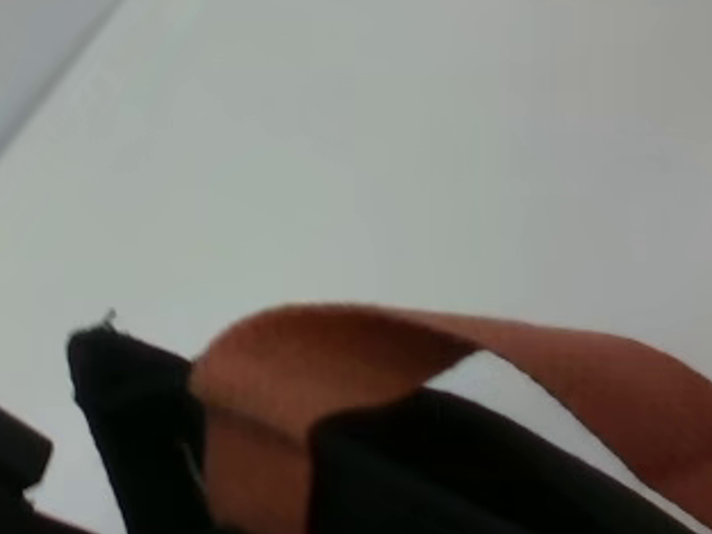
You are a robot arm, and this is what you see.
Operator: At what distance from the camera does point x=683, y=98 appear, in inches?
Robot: approximately 20.2 inches
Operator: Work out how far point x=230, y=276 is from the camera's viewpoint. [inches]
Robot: approximately 23.3 inches
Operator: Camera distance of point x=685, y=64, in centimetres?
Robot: approximately 52.3 centimetres
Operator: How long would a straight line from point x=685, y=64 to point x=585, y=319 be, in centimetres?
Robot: approximately 11.2 centimetres
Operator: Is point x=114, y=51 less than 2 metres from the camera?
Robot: yes
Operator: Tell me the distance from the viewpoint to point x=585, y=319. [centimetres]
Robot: approximately 47.8 centimetres
